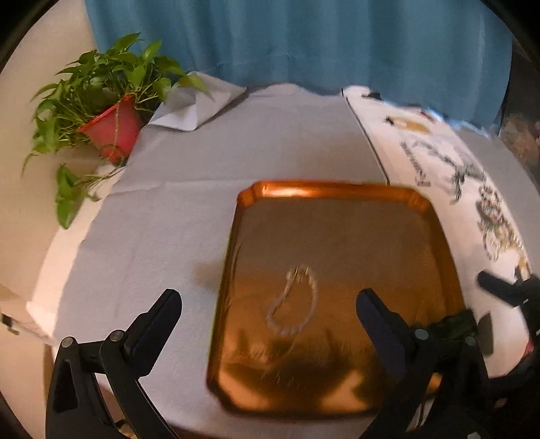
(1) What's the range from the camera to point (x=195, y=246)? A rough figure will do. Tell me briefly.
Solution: Relative to the camera, point (x=195, y=246) sits at a depth of 23 cm.
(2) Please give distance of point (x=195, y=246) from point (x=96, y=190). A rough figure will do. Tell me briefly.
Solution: Measured point to point, point (x=195, y=246) and point (x=96, y=190) are 35 cm apart.
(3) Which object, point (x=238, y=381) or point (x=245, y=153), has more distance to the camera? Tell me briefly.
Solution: Of point (x=238, y=381) and point (x=245, y=153), the camera is farther from point (x=245, y=153).
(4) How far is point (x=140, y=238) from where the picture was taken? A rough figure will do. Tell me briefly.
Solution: Point (x=140, y=238) sits 25 cm from the camera.
